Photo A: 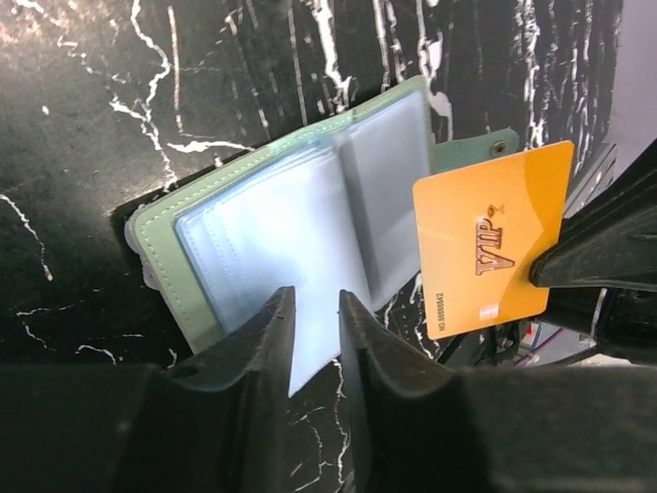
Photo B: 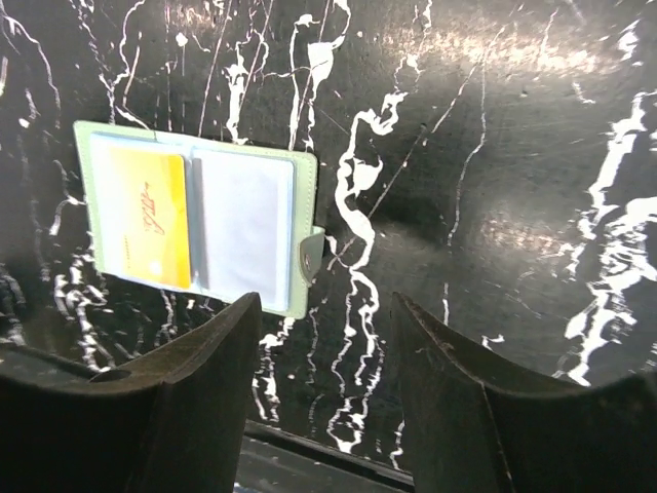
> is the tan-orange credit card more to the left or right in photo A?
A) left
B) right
B
